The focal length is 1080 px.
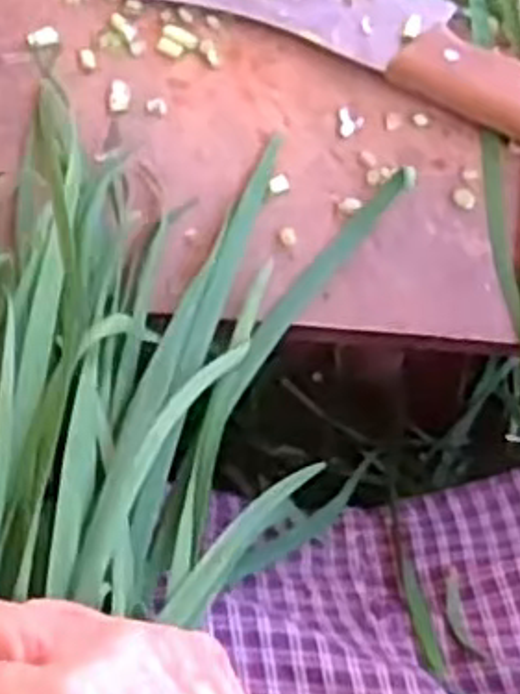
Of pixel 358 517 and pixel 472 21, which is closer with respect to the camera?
pixel 472 21

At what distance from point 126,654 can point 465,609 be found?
0.23 m

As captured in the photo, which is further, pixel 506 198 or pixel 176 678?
pixel 506 198

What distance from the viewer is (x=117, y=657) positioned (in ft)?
0.97

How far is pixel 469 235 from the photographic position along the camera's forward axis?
1.489ft

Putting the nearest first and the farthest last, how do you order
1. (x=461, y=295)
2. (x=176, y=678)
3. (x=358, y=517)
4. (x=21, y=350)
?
(x=176, y=678)
(x=21, y=350)
(x=461, y=295)
(x=358, y=517)

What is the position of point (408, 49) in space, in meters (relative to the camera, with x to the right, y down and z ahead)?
(0.065, -0.130, 0.466)

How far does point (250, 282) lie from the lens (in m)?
0.45

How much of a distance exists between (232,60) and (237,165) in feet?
0.19

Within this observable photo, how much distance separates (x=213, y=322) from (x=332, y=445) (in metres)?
0.36

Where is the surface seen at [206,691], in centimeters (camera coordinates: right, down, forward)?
(-1.4, 9.5, 30.6)

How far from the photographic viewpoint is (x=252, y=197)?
461 mm

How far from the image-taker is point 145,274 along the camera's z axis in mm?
446

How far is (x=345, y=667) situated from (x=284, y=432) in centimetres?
35.3

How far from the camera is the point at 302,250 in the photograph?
0.46m

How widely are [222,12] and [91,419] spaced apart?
215mm

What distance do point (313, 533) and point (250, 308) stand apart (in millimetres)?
140

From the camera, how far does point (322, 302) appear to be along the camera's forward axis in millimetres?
448

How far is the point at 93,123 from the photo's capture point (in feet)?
1.60

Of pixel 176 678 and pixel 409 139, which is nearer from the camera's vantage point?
pixel 176 678

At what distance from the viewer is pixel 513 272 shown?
0.44 m

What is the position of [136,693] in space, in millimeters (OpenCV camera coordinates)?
(-32, 89, 289)

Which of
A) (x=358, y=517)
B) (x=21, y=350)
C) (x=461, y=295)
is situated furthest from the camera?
(x=358, y=517)
